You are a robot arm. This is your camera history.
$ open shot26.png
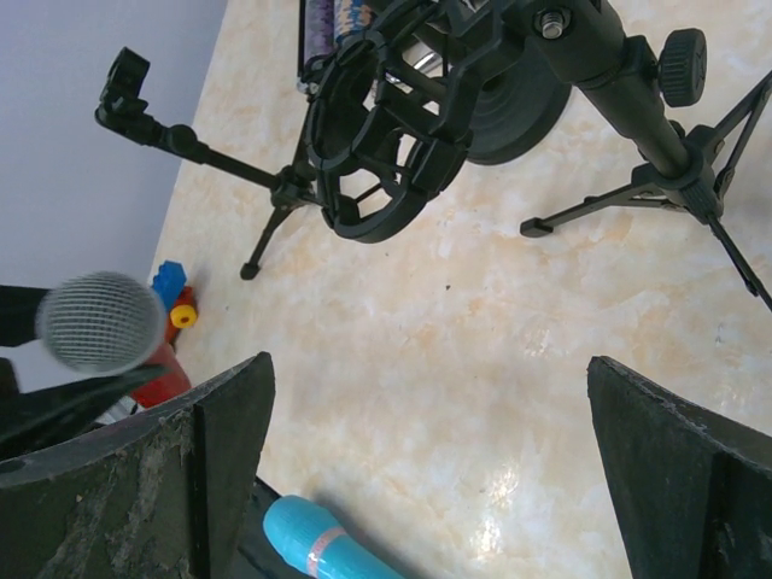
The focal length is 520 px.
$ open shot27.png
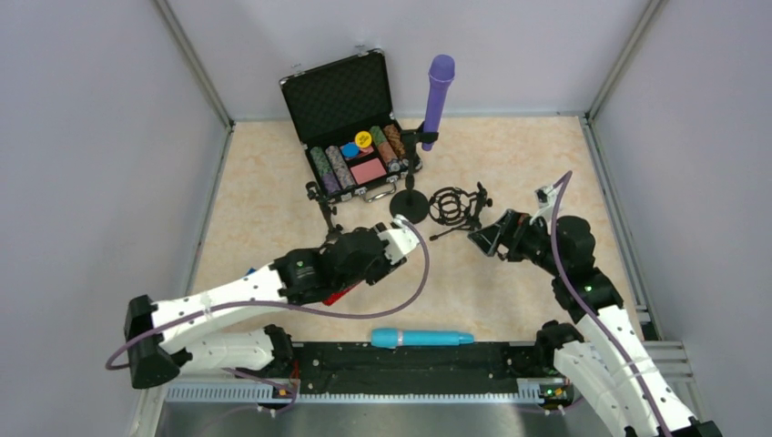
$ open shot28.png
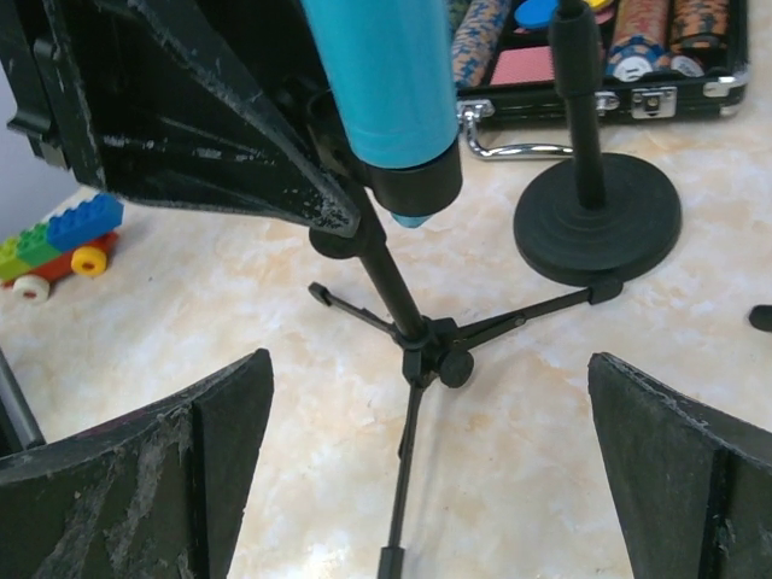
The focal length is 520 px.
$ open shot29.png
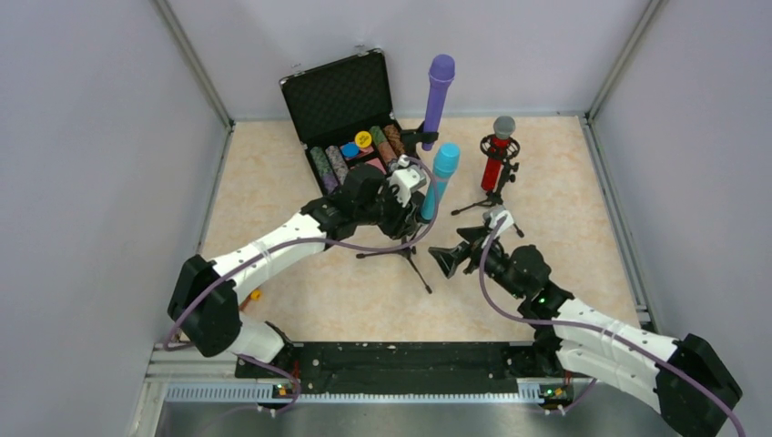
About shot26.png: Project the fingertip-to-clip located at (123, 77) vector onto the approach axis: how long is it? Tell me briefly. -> About 0.29 m, forward only.
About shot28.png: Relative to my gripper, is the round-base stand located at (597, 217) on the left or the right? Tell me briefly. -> From what I can see, right.
